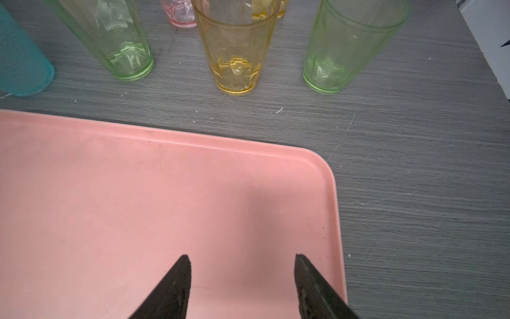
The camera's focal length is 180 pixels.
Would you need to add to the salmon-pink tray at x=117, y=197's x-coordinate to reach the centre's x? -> yes
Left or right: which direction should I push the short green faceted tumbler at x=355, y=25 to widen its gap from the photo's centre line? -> right
